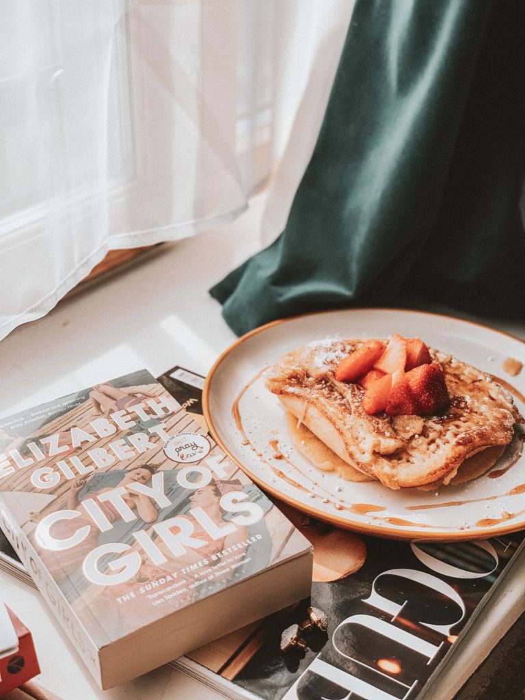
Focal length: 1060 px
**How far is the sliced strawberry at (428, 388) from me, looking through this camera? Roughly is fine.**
Looking through the camera, the sliced strawberry at (428, 388) is about 67 centimeters away.

